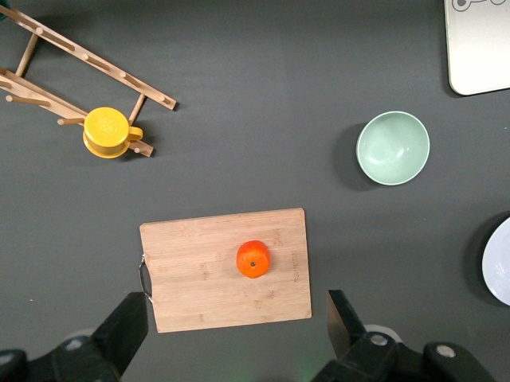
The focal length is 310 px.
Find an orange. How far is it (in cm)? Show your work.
Position in the image: (253, 258)
Edge pixels: (253, 240), (253, 278)
Apparent span = 278 - 240 = 38 px
Real span ≈ 7.1 cm
Distance from the camera = focal length * real span / apparent span = 310 * 7.1 / 38 = 57.9 cm
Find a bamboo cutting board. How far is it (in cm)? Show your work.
Position in the image: (201, 292)
Edge pixels: (150, 278), (307, 262)
Apparent span = sqrt((307 - 150)^2 + (278 - 262)^2) = 158 px
Real span ≈ 32.3 cm
Distance from the camera = focal length * real span / apparent span = 310 * 32.3 / 158 = 63.4 cm
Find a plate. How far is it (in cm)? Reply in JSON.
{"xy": [496, 254], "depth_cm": 63.3}
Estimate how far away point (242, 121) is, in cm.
60.2
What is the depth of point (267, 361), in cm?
68.4
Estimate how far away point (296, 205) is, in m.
0.631
